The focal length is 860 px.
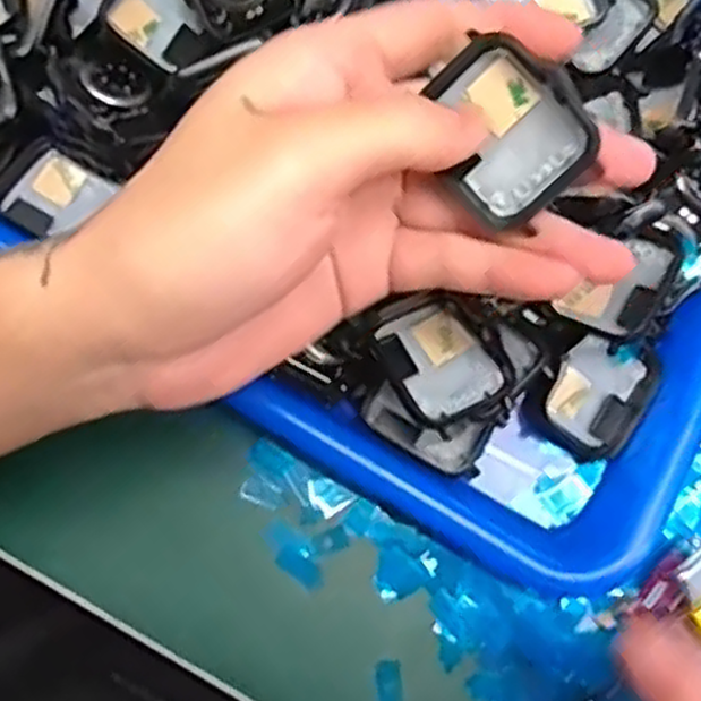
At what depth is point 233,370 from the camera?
0.230 metres

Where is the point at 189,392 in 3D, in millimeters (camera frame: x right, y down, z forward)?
(-41, 10, 224)

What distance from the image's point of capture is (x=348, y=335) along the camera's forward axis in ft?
0.971

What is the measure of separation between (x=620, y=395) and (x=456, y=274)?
11.0 cm

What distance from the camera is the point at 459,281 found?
22.8 cm

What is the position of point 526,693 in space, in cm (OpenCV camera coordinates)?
(5.8, 11.1, 29.6)

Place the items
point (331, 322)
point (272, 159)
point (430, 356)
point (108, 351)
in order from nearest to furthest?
point (272, 159)
point (108, 351)
point (331, 322)
point (430, 356)

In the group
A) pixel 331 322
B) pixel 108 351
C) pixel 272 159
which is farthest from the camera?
pixel 331 322

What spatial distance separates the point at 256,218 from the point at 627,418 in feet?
0.577

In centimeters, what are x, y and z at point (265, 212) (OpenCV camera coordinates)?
(-1.9, -3.0, 18.7)

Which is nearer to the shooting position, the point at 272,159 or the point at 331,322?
the point at 272,159

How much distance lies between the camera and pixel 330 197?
0.631 feet

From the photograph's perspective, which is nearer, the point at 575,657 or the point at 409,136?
the point at 409,136

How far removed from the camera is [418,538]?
30.5 centimetres

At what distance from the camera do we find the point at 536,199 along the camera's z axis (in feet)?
0.719

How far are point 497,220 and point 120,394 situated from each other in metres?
0.107

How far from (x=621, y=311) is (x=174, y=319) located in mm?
159

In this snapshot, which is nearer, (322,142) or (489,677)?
(322,142)

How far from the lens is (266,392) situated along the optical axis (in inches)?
11.45

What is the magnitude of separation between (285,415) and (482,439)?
69 mm

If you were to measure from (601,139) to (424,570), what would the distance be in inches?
6.36

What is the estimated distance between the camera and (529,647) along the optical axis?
29.7cm

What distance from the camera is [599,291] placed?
0.294m
